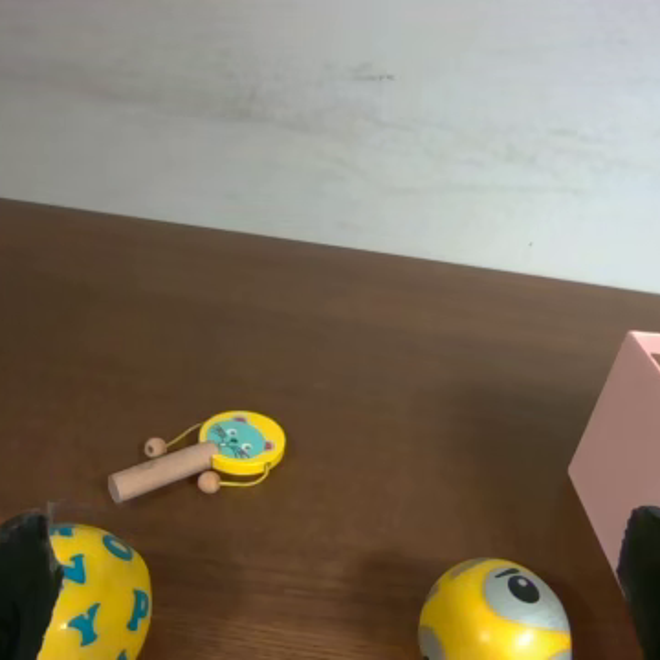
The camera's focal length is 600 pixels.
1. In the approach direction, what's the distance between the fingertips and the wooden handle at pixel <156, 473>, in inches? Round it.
7 inches
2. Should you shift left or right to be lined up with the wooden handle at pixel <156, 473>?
left
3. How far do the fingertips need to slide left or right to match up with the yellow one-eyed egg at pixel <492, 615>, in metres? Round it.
0.05 metres right
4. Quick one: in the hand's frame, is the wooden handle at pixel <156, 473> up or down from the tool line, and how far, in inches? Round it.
5 inches down
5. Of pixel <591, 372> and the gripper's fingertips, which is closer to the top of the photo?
pixel <591, 372>
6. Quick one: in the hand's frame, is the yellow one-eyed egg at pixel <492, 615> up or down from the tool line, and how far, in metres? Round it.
0.12 metres down
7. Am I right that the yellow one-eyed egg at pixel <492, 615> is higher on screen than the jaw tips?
no
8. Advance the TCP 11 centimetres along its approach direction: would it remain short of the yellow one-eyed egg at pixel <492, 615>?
no
